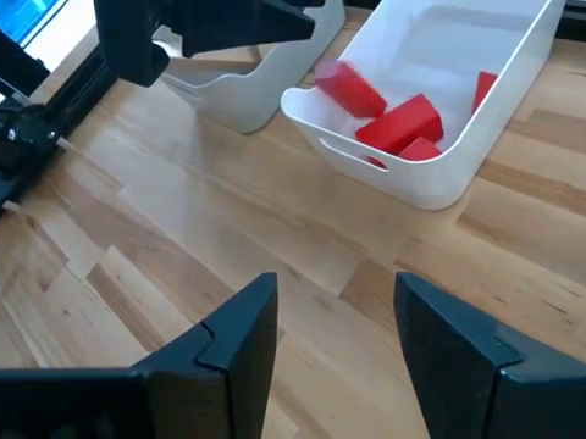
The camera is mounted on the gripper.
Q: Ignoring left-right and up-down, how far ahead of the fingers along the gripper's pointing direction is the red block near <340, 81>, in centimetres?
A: 23.8
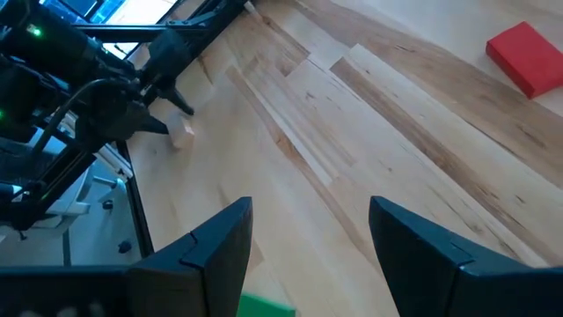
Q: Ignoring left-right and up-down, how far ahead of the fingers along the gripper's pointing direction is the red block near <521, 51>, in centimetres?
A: 15.5
